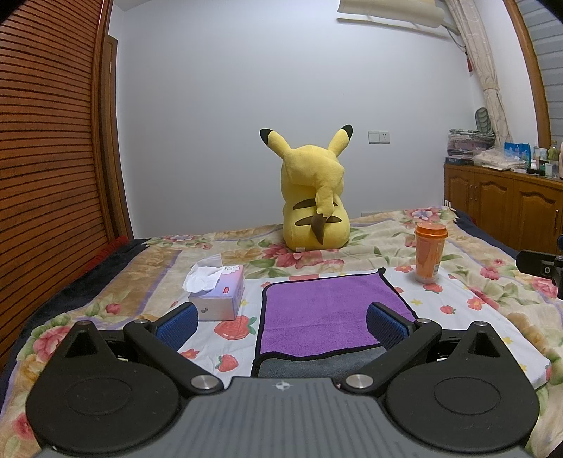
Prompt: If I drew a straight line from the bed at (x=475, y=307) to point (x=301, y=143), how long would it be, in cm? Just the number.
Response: 159.9

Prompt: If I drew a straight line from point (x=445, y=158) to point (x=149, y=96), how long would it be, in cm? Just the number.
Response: 240.1

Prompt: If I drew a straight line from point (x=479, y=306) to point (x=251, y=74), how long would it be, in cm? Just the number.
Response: 188.1

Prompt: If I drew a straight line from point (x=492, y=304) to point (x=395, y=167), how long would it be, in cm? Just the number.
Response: 161.6

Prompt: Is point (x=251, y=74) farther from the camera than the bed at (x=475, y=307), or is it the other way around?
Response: point (x=251, y=74)

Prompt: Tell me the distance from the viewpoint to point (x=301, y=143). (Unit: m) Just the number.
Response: 1.759

